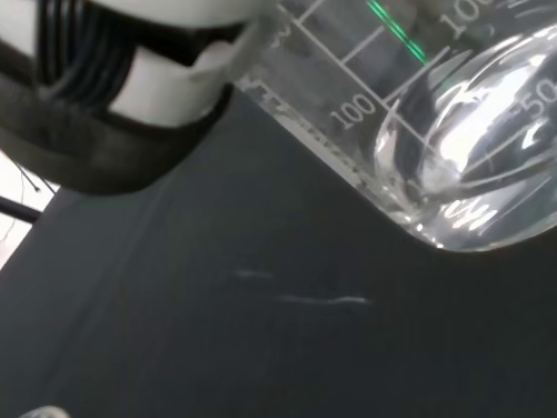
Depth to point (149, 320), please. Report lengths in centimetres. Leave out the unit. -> 45.4
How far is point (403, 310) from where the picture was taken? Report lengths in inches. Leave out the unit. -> 12.7
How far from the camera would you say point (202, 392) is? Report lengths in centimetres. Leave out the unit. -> 36.5
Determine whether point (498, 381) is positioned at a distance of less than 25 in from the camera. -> yes
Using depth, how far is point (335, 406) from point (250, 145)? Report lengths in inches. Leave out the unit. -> 12.1
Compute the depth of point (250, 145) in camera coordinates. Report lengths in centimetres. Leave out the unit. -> 57.2
